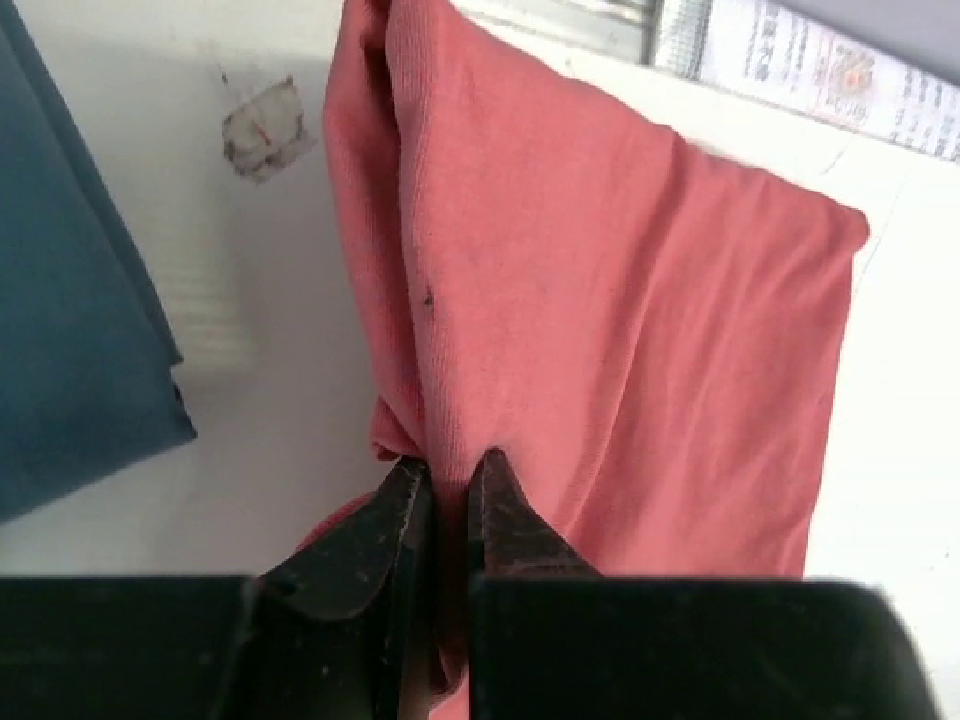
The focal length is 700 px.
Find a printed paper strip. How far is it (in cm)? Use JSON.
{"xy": [851, 71], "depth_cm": 32.6}
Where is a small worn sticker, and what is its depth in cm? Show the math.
Pixel: (263, 127)
Opposite edges: (225, 159), (302, 108)
Size in pixels = √((302 − 225)² + (159 − 108)²) = 92 px
Real size ≈ 2.8 cm
Distance from the camera = focal length × real size / size in pixels = 700 × 2.8 / 92 = 21.3 cm
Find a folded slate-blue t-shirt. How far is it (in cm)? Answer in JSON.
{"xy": [30, 292], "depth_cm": 14.4}
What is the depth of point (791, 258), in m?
0.272
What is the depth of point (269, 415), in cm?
21.4
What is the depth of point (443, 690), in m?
0.124
